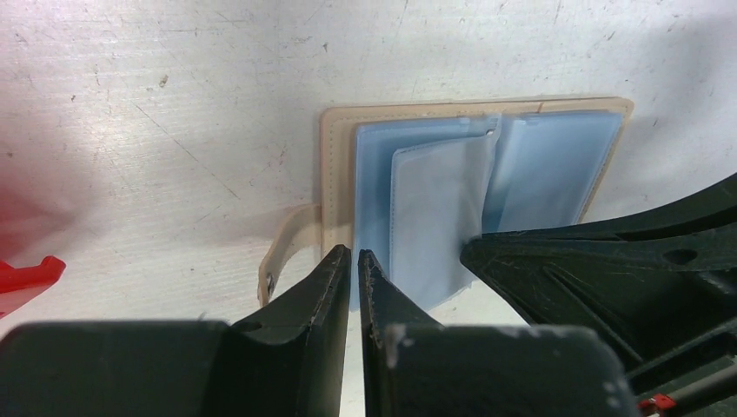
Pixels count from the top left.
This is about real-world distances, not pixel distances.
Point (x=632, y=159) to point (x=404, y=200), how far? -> 15.4 centimeters
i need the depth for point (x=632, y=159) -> 22.0 centimeters
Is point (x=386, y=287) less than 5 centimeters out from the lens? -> no
